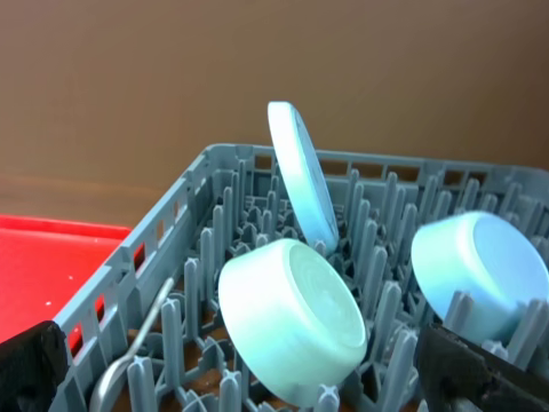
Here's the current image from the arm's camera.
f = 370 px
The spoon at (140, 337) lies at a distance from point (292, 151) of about 20.7 cm.
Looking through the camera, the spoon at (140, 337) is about 29.5 cm away.
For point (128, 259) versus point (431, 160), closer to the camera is point (128, 259).
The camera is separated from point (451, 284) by 31.5 cm.
